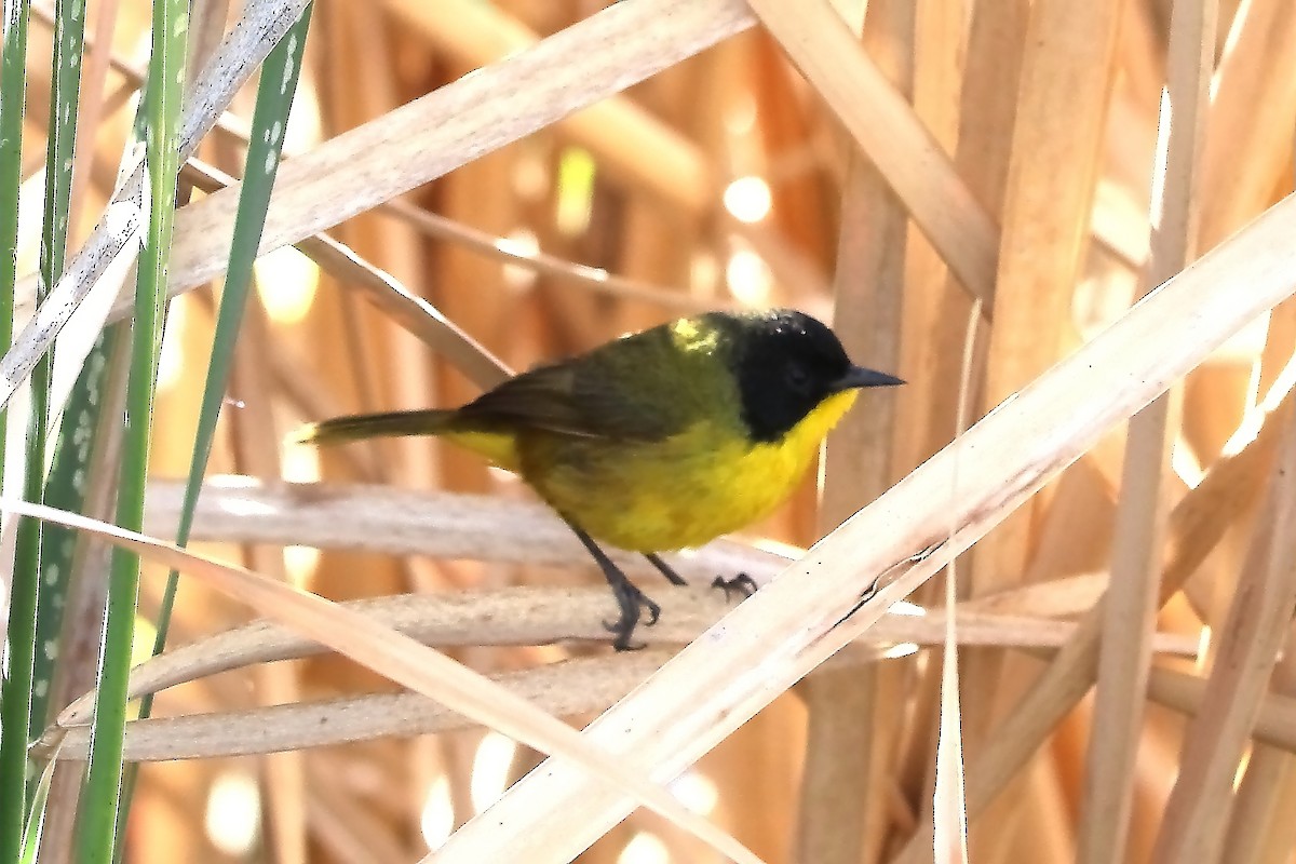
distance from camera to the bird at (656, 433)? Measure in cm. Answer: 42.7 centimetres
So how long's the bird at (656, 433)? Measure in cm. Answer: 13.0 centimetres
